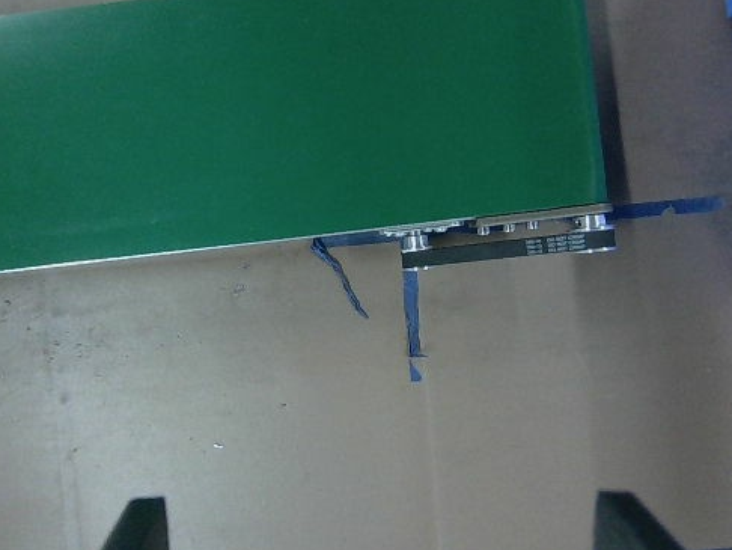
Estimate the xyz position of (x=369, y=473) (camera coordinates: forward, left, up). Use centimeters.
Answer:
(48.7, -0.2, -13.7)

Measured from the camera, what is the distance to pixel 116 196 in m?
0.403

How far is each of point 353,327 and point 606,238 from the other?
173 millimetres

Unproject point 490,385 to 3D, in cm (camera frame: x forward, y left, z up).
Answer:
(48.8, -8.5, -7.5)

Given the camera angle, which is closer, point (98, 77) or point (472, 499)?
point (98, 77)

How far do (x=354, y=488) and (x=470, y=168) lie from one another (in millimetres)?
234

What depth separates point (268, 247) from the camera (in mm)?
478

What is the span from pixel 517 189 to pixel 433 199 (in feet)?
0.161

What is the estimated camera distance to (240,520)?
485mm

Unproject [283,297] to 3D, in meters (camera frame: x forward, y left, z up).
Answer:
(0.480, 0.057, -0.016)

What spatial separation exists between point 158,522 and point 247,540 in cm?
37.5

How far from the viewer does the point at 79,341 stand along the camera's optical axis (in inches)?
18.74

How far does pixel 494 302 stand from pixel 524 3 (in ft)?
0.630

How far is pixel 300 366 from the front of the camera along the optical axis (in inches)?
19.00

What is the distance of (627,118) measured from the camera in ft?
1.588

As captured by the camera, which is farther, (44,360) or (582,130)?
(44,360)

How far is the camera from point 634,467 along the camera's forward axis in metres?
0.494

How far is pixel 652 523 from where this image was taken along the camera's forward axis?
5.23 inches

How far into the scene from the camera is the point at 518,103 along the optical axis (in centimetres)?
41.1

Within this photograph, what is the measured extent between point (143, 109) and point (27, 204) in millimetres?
89

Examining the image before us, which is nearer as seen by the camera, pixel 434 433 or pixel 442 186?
pixel 442 186
